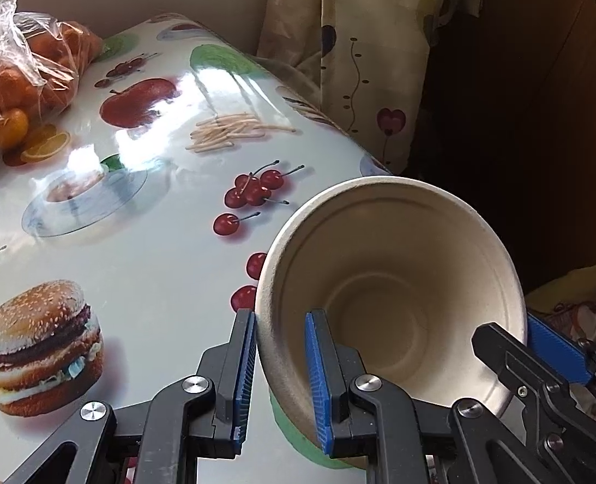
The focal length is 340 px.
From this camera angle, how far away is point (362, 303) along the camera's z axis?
17.5cm

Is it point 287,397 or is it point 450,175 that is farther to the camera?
point 450,175

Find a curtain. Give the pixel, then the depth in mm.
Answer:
(361, 5), 341 mm

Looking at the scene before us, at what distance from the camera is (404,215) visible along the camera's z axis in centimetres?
16.1

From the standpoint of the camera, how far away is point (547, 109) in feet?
1.843

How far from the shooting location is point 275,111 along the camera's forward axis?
0.295 m

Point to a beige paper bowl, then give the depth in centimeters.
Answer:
[388, 282], 17.7 centimeters

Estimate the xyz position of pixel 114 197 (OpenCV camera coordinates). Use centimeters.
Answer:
(-13.7, -3.3, 22.4)

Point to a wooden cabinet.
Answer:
(578,59)

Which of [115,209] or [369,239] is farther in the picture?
[115,209]

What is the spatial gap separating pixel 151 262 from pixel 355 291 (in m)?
0.127

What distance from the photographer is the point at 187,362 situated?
0.565 feet

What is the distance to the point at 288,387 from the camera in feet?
0.374

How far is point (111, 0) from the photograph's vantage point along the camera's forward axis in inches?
14.00

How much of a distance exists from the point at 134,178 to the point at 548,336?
0.949ft

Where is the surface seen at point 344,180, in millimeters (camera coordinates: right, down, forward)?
(37, -49, 261)

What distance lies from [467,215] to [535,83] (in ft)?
2.307

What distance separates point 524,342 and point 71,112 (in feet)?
1.359

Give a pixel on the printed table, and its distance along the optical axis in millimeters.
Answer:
(149, 282), 193 millimeters

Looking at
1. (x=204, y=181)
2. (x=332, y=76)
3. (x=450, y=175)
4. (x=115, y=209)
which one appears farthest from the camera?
(x=450, y=175)

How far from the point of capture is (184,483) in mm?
49
